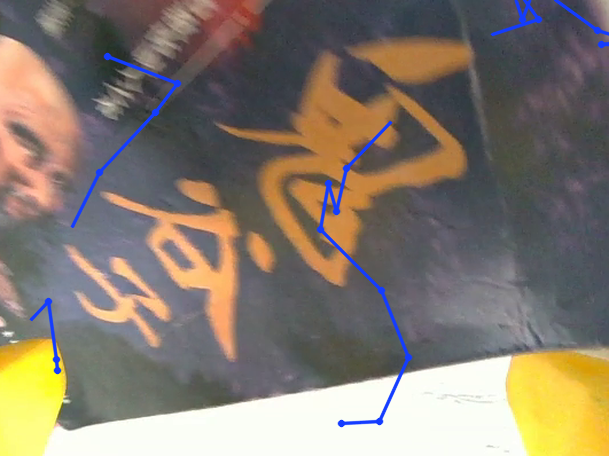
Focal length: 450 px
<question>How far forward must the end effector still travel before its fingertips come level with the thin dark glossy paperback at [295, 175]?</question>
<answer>Looks like 0.7 centimeters.</answer>
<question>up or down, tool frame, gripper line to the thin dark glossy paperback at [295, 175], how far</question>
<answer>About 4.0 centimeters up.</answer>
